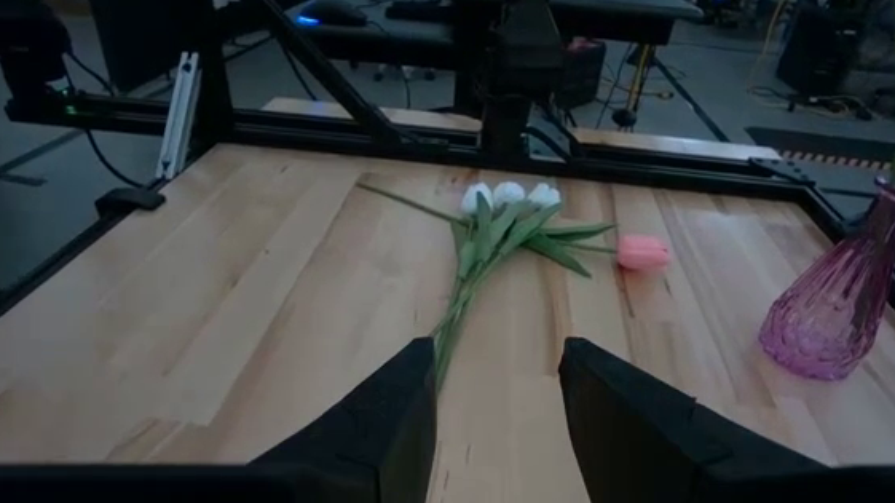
If this image is rotated 90 degrees counterclockwise, would the pink vase end up below or above the gripper? Answer: above
If the pink vase were reflected across the gripper in the camera view, which side of the gripper would it end up on, right or left? Answer: left
